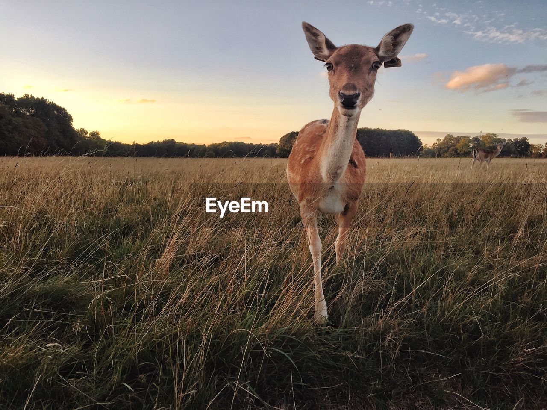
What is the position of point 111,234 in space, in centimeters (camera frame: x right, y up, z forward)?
(-207, -38, 400)

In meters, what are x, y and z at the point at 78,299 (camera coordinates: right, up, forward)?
(-1.60, -0.78, 2.57)

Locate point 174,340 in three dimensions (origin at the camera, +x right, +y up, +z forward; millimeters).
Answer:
(-672, -922, 2135)

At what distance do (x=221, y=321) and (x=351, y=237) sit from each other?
7.32 feet

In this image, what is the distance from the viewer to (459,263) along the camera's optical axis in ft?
11.1

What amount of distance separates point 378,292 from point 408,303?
28 cm

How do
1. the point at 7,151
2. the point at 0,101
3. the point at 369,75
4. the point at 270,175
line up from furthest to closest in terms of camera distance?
the point at 0,101
the point at 7,151
the point at 270,175
the point at 369,75

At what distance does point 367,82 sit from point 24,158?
34.8 ft

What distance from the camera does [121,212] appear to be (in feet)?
15.0

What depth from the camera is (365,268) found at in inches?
136

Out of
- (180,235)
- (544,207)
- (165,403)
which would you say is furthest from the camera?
(544,207)

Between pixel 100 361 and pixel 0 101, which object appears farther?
pixel 0 101

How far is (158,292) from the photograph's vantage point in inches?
102

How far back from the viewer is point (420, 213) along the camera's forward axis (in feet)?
17.9

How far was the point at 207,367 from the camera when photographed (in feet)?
6.60

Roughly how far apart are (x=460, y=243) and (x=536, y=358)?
1.88m

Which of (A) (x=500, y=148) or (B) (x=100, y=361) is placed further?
(A) (x=500, y=148)

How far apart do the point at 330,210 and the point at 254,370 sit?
209 centimetres

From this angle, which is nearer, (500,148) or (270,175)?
(270,175)

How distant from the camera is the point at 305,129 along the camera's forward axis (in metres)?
5.82

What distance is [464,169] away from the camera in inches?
483

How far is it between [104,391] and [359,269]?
2346 mm

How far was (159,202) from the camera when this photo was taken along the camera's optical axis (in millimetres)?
5395
